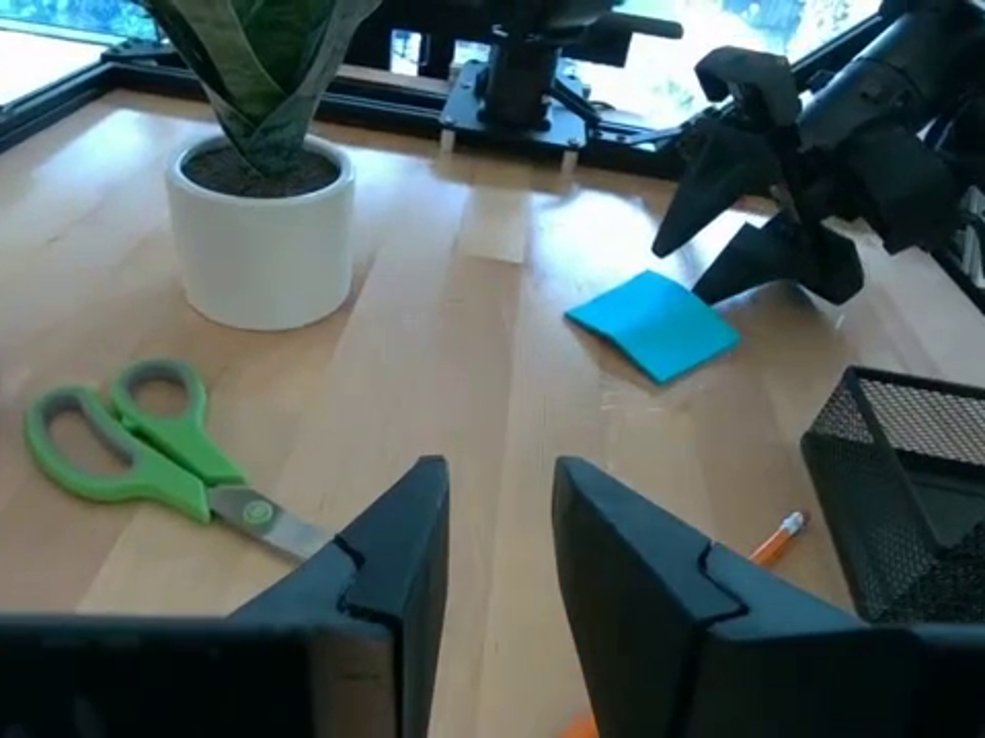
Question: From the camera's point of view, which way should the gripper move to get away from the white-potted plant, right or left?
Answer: right

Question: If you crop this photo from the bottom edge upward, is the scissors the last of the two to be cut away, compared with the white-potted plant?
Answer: no

